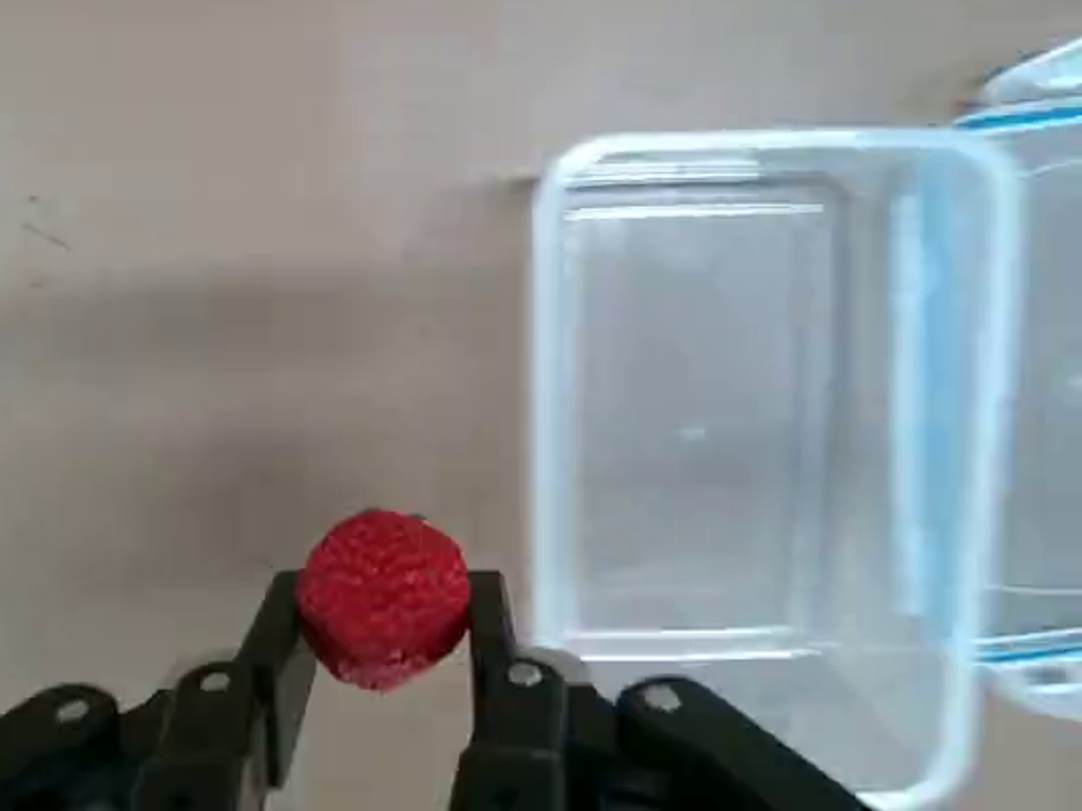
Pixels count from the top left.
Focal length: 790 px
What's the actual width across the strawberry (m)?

0.030

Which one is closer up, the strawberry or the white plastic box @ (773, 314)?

strawberry

